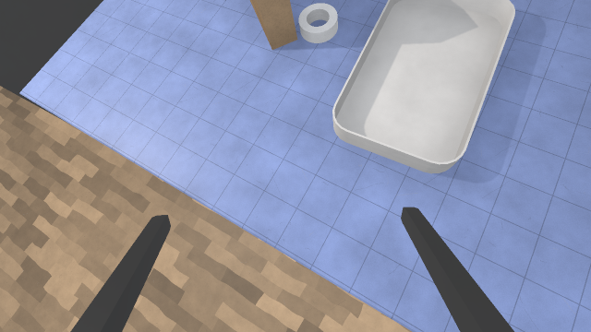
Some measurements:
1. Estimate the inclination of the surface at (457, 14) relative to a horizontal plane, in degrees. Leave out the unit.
0
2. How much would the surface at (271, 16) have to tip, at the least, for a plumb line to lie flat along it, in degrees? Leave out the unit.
0
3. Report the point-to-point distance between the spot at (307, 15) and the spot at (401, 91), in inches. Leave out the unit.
6.8
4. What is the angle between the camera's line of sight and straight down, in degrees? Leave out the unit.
22
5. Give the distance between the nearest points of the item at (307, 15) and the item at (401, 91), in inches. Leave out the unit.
2.1
